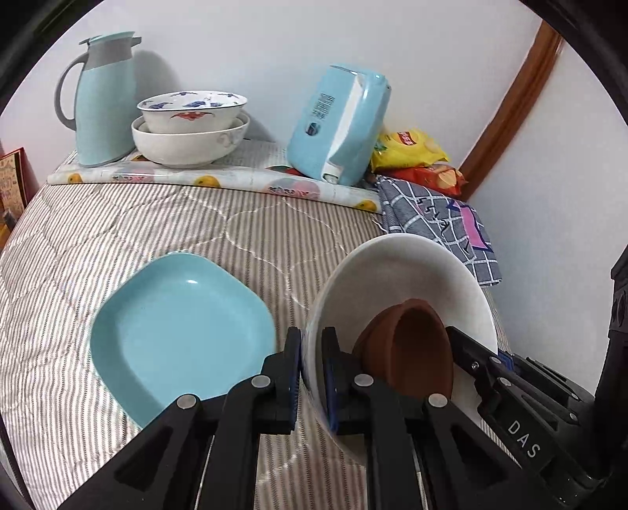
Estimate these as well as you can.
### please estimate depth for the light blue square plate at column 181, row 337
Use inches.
7.3 in

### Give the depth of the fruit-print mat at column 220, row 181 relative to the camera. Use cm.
30.0 cm

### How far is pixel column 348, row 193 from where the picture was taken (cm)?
35.6 cm

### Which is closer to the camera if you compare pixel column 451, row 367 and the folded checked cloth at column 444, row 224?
Pixel column 451, row 367

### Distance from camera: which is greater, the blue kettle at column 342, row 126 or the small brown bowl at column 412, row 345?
The blue kettle

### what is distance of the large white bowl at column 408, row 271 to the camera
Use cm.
13.9 cm

